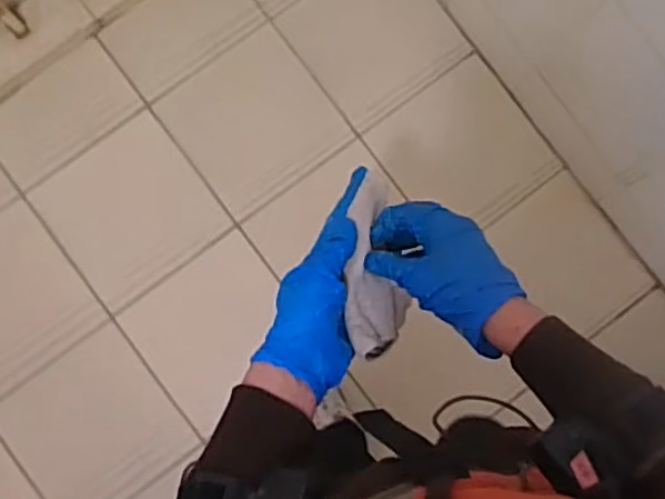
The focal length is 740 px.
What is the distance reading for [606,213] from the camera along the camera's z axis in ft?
5.053

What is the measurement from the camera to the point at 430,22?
1614 millimetres

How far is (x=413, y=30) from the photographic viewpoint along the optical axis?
162.3 cm

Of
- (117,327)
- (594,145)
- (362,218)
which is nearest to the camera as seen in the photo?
(362,218)

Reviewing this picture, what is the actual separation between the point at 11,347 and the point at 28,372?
64 mm

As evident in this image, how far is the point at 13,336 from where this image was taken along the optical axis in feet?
5.180

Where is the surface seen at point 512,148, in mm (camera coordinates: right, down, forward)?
(396, -222, 1608)

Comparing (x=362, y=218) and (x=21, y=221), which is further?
(x=21, y=221)

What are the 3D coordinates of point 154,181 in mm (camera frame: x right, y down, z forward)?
(-379, -145, 1609)

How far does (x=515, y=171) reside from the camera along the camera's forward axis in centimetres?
162.2

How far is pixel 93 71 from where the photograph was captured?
1.632 metres

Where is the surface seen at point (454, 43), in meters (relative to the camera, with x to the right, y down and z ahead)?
(0.266, -0.445, 1.597)

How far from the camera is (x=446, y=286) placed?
52.4 cm

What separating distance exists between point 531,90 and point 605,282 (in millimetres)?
458

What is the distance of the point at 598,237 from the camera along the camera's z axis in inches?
62.01

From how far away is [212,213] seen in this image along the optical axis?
1.601 metres

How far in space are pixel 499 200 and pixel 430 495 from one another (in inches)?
49.95

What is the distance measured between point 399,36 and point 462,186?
0.362 m

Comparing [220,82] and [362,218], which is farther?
[220,82]

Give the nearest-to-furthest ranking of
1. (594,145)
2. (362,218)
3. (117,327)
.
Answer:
(362,218) < (594,145) < (117,327)

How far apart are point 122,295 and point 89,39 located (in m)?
0.559

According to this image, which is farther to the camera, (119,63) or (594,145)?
(119,63)

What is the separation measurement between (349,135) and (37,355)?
804 millimetres
